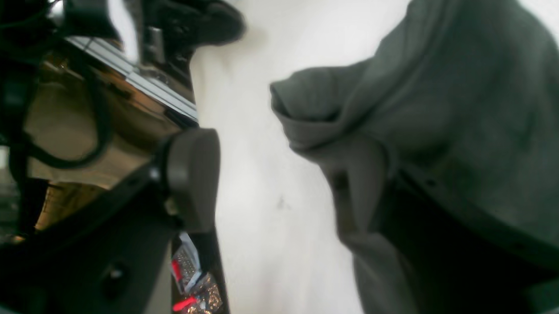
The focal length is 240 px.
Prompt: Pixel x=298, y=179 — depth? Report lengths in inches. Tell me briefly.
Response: The camera sees pixel x=298, y=179 at a depth of 9.8 in.

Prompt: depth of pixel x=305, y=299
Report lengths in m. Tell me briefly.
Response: Pixel x=305, y=299 is at a depth of 0.203 m.

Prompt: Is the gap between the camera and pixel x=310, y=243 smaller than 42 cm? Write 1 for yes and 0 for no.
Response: 1

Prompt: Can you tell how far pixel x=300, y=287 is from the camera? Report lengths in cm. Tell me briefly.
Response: From the lens, pixel x=300, y=287 is about 20.9 cm away.

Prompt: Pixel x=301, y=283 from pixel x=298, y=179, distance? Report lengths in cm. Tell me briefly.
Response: The segment joining pixel x=301, y=283 and pixel x=298, y=179 has a length of 9.5 cm.

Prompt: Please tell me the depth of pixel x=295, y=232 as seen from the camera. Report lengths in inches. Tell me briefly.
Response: Pixel x=295, y=232 has a depth from the camera of 9.0 in.

